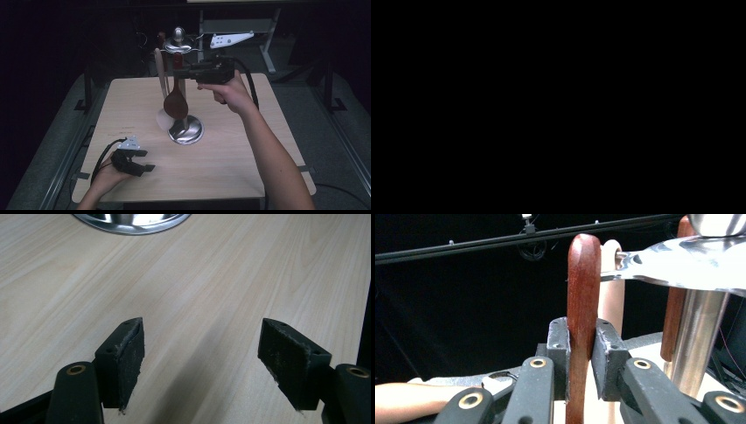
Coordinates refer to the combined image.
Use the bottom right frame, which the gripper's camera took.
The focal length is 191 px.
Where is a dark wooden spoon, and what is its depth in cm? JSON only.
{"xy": [583, 296], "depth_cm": 8.4}
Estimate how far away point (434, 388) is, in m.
0.412
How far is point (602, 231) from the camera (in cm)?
98.9
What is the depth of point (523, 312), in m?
1.139
